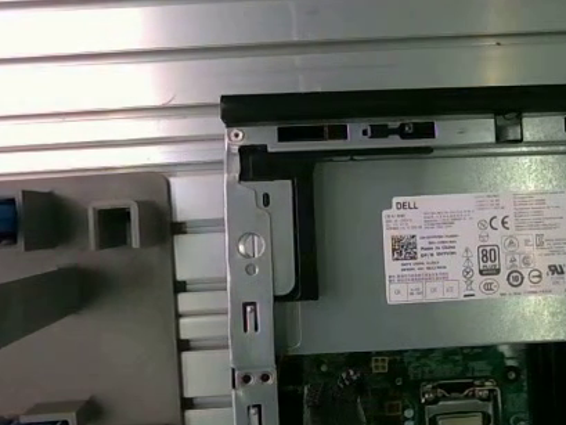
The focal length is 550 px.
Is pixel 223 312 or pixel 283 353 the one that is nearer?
pixel 283 353

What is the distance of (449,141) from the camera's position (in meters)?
0.207

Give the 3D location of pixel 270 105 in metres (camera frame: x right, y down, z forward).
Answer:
(-0.005, -0.040, 0.203)

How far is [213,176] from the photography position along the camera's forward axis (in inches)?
14.71

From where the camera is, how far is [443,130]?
0.206 metres

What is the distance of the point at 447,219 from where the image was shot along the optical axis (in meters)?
0.216

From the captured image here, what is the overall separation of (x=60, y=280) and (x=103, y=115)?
113mm

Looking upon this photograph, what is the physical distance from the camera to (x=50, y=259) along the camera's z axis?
0.369 meters

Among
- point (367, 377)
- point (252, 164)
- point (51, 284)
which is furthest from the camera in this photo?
point (367, 377)

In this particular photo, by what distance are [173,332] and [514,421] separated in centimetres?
23.1

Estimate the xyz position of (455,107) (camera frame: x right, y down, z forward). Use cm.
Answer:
(6.5, -4.0, 20.4)

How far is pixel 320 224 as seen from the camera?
216 millimetres

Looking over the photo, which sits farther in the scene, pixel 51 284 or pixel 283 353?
pixel 51 284

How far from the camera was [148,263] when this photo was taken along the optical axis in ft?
1.213

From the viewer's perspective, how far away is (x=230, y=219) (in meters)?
0.204

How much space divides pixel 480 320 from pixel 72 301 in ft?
0.843

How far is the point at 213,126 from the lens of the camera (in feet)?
1.225

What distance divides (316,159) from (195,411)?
0.234 meters

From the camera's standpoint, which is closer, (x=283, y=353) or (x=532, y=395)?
(x=283, y=353)

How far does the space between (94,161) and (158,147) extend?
0.044 metres

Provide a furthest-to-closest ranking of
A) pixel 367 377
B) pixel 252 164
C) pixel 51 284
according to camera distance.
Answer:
pixel 367 377 → pixel 51 284 → pixel 252 164

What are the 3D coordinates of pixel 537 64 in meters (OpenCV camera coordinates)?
(0.178, -0.103, 0.371)

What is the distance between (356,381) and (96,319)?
0.577 ft
